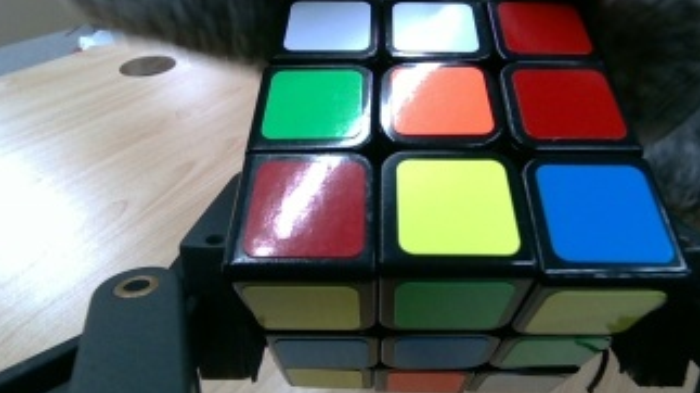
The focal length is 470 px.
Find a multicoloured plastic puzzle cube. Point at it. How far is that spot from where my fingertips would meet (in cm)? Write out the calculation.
Where the fingertips would meet: pixel (414, 220), depth ≈ 11.4 cm
Multicoloured plastic puzzle cube: pixel (454, 248), depth ≈ 6.3 cm
Forward = object depth - fingertip depth = 6.3 - 11.4 = -5.1 cm
Right of the fingertips ≈ 0.1 cm
Down from the fingertips ≈ 0.1 cm
Distance = √(forward² + right² + down²) = √((-5.1)² + 0.1² + 0.1²) = 5.1 cm
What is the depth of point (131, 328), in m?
0.061
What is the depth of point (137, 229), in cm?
25.5
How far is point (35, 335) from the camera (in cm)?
20.0
